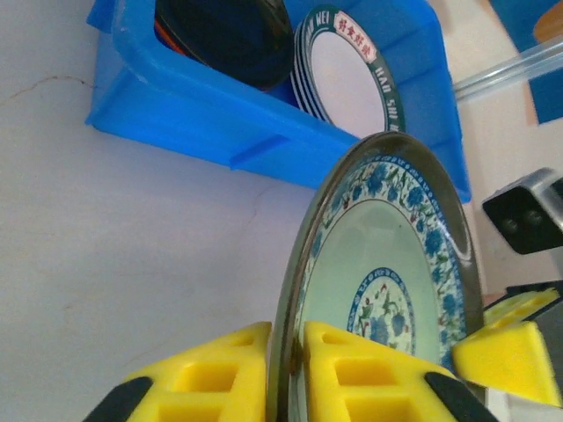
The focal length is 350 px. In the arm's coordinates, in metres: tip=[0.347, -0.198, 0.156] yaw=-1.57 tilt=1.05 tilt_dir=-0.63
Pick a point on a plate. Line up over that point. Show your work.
Plate: at (382, 268)
Where the gripper would land: (104, 334)
Offset right in the picture: about 0.061 m
Offset up in the picture: about 0.026 m
Picture right, in the arm's axes = (cos(yaw), sin(yaw)) = (cos(-1.57), sin(-1.57)) = (0.001, -1.000)
Picture up, in the arm's axes = (-sin(yaw), cos(yaw)) = (1.000, 0.001)
Move = offset right * picture right + offset up * picture up = 0.061 * (0.001, -1.000) + 0.026 * (1.000, 0.001) = (0.026, -0.061) m
Target = tip + move = (0.347, -0.198) + (0.026, -0.061) = (0.373, -0.259) m
Length of the move = sqrt(0.026^2 + (-0.061)^2) = 0.066 m
Lined up before moving (within 0.02 m)? 0.066 >= 0.02, so no
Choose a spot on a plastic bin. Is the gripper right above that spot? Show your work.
Plastic bin: at (194, 113)
Where the gripper would land: (104, 334)
Offset right in the picture: about 0.006 m
Offset up in the picture: about 0.110 m
Picture right, in the arm's axes = (cos(yaw), sin(yaw)) = (cos(-1.57), sin(-1.57)) = (0.001, -1.000)
Picture up, in the arm's axes = (-sin(yaw), cos(yaw)) = (1.000, 0.001)
Move = offset right * picture right + offset up * picture up = 0.006 * (0.001, -1.000) + 0.110 * (1.000, 0.001) = (0.110, -0.006) m
Target = tip + move = (0.347, -0.198) + (0.110, -0.006) = (0.457, -0.204) m
Length of the move = sqrt(0.110^2 + (-0.006)^2) = 0.110 m
Lined up (within 0.02 m)? 0.110 >= 0.02, so no
